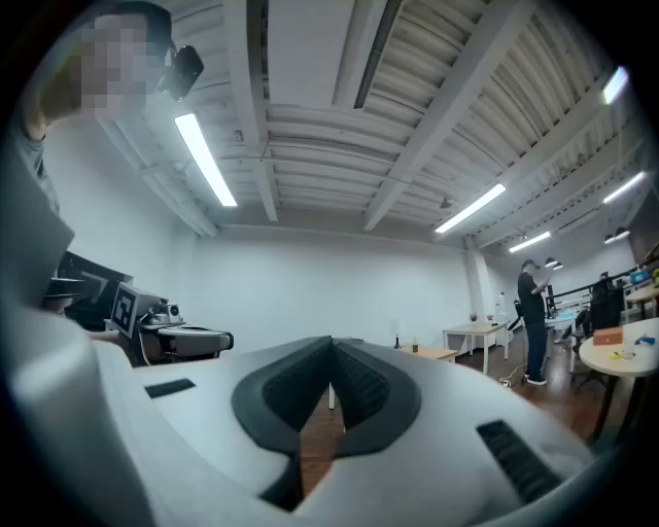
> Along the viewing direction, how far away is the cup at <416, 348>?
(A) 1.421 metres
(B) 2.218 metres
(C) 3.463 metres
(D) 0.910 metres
A
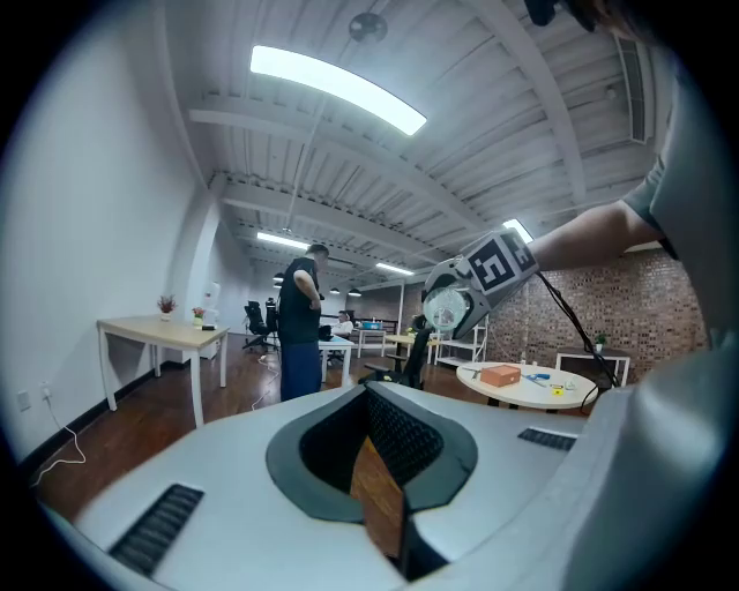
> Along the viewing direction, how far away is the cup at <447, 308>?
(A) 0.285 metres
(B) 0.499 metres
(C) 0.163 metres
A
